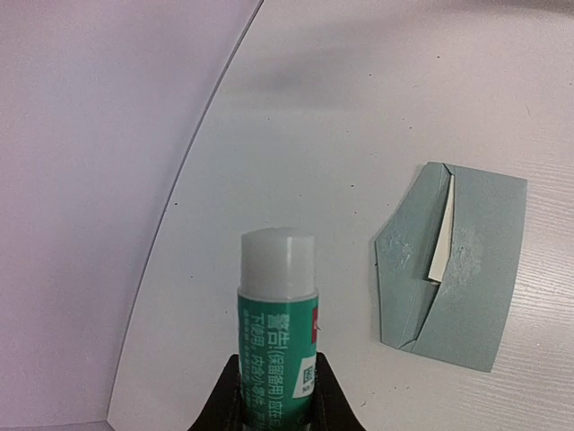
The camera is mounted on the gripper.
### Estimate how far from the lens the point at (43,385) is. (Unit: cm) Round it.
37 cm.

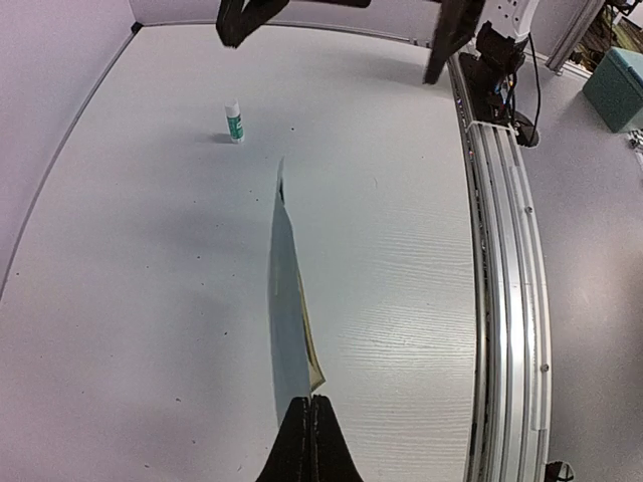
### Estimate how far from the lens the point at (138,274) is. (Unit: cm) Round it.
41 cm.

